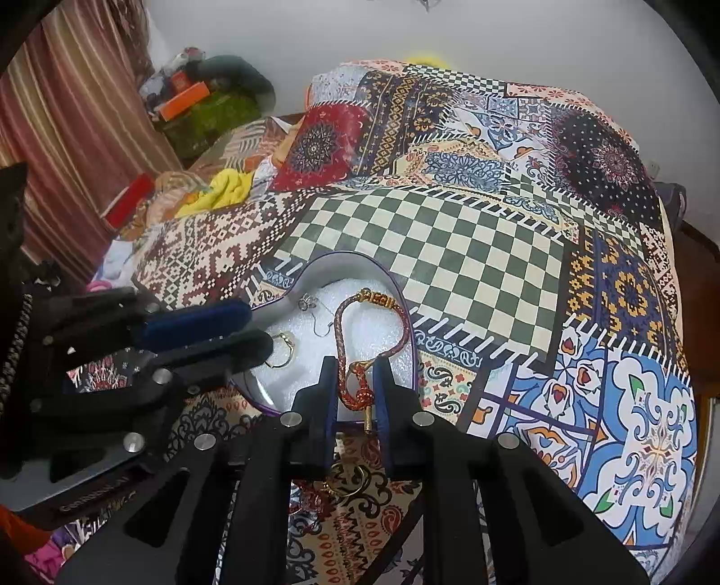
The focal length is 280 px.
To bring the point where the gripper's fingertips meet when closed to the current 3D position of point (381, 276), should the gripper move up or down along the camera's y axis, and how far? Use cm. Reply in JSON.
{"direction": "up", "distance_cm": 4.8}

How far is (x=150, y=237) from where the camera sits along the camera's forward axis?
32.2 centimetres

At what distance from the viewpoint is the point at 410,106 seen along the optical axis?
407mm

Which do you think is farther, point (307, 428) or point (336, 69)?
point (336, 69)

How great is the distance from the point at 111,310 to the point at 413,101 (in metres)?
0.53

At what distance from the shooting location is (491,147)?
32.4cm

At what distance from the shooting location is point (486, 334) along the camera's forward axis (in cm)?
14.9

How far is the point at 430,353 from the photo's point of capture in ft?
0.49

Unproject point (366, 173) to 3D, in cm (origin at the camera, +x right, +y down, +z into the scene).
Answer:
(2.5, -20.3, 42.5)

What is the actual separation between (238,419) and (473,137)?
43.9 cm

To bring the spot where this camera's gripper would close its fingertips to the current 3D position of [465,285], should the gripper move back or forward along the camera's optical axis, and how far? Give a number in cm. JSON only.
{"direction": "forward", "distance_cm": 3.6}

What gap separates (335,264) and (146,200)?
0.98 meters

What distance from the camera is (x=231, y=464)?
0.06 m

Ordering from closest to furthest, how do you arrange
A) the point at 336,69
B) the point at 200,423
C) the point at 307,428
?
the point at 307,428, the point at 200,423, the point at 336,69

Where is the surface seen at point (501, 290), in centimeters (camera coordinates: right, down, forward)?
(9.6, -0.5, 15.9)

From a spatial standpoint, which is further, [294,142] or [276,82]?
[276,82]

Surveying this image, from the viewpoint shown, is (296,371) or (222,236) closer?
(296,371)

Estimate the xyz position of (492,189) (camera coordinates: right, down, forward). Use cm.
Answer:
(15.1, -11.5, 25.4)

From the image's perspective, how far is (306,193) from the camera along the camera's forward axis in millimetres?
242

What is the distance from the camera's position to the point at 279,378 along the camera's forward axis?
5.22 inches

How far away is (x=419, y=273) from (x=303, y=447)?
0.446 feet

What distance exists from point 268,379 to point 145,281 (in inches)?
8.97

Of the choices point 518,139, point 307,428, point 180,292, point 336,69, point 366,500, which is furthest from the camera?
point 336,69

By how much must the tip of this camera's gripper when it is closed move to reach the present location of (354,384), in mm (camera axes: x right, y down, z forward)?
(0, 4, -4)

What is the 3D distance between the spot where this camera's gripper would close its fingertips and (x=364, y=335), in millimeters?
22

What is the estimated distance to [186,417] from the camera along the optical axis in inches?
5.58

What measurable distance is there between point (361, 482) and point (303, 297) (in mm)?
106
